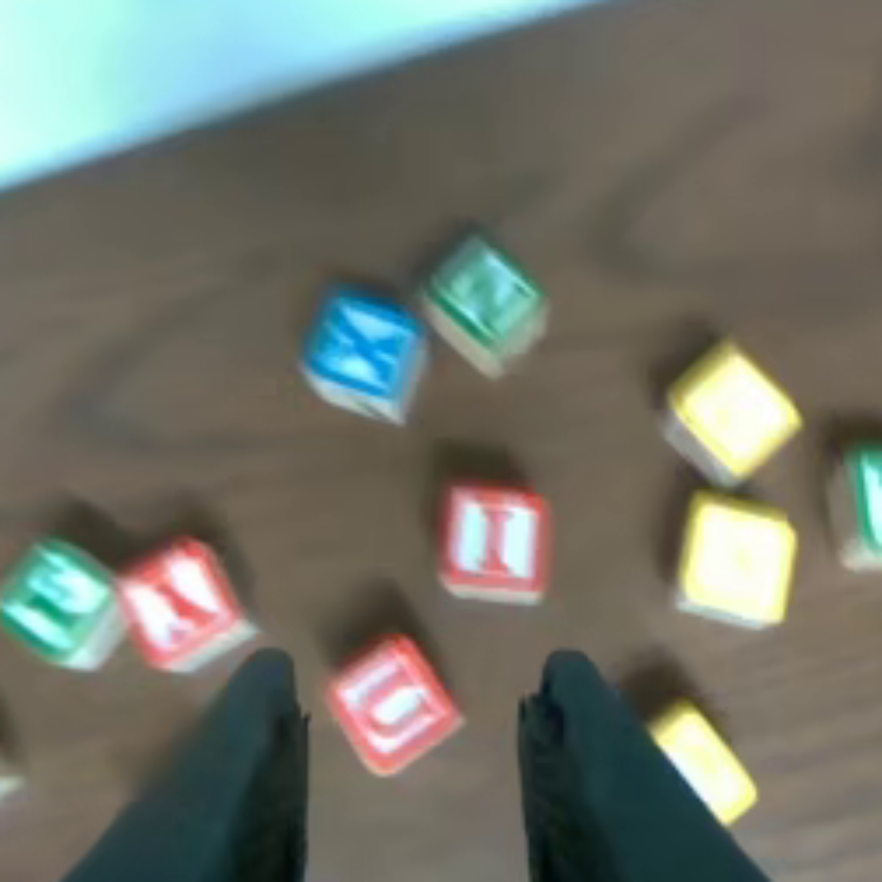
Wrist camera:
**Measured side to side, is the red-lettered block seen at (491, 519) larger than 6 centimeters? True or false?**
false

**Before I pick it up, is the red-lettered cube seen at (390, 701) wider than 1.7 centimeters? True or false?**
true

**what is distance of the red-lettered cube seen at (390, 701) to the camera
Use centimeters. Roughly is fine. Digits only.**
34

